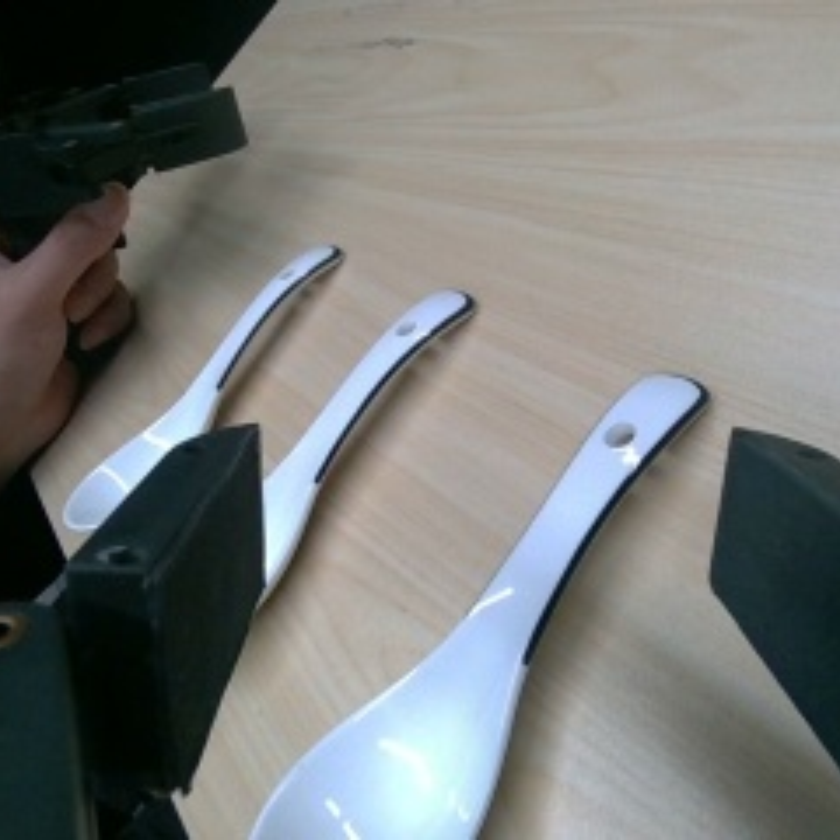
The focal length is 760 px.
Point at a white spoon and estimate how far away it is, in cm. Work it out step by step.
Position in the image: (89, 495)
Edge pixels: (75, 528), (337, 251)
Size in pixels = √((337 − 75)² + (528 − 251)²) = 381 px
Physical size ≈ 13.0 cm
Distance = focal length × physical size / size in pixels = 760 × 13.0 / 381 = 25.9 cm
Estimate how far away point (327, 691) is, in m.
0.182
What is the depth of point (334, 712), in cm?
17.8
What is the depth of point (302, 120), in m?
0.369
